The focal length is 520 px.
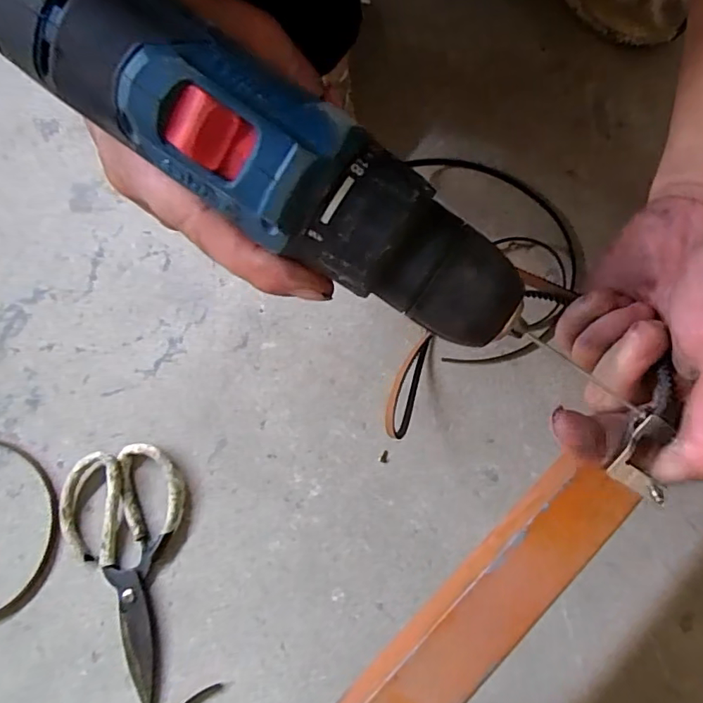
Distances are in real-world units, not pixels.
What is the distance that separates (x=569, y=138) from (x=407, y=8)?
8.63 inches

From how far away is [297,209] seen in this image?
158 millimetres

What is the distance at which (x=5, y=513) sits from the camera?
0.487m

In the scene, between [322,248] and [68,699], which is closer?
[322,248]

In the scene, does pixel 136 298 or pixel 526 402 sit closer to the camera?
pixel 526 402

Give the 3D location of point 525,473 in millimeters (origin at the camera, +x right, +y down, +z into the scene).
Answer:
(153, 106, 431)

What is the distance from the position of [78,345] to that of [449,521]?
0.368 m

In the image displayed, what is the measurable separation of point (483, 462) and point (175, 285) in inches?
12.76

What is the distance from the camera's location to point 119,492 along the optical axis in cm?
46.9

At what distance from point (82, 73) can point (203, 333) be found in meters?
0.351

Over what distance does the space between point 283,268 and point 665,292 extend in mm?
150

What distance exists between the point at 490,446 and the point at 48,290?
1.411ft

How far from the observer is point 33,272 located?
1.762 ft

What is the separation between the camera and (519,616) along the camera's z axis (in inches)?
9.74

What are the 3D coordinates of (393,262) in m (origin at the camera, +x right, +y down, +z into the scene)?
(0.015, -0.028, 0.163)

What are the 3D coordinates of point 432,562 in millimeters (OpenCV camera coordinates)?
(71, 175, 428)

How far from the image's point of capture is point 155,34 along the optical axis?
0.156 meters

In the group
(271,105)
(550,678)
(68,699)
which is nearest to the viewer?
(271,105)

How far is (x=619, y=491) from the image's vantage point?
248 millimetres

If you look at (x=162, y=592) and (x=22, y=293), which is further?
(x=22, y=293)

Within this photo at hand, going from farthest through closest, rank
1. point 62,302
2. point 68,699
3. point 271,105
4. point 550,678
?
1. point 62,302
2. point 68,699
3. point 550,678
4. point 271,105

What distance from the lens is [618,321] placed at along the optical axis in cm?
20.1

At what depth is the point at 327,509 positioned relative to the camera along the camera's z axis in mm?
453
